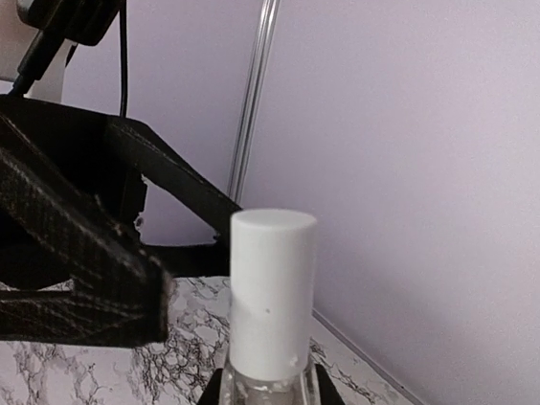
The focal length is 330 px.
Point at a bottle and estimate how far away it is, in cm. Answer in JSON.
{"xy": [268, 397], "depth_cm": 5.8}
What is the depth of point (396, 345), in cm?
60.5
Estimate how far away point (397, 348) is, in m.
0.603
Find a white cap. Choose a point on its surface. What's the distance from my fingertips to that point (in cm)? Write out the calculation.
Where the fingertips would meet: pixel (266, 380), depth ≈ 9.4 cm
White cap: pixel (273, 240), depth ≈ 5.2 cm
Ahead = object depth - fingertip depth = 5.2 - 9.4 = -4.2 cm
Right of the fingertips ≈ 0.0 cm
Down from the fingertips ≈ -4.7 cm
Distance = √(ahead² + right² + down²) = √((-4.2)² + 0.0² + (-4.7)²) = 6.3 cm
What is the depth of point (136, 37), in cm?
58.5
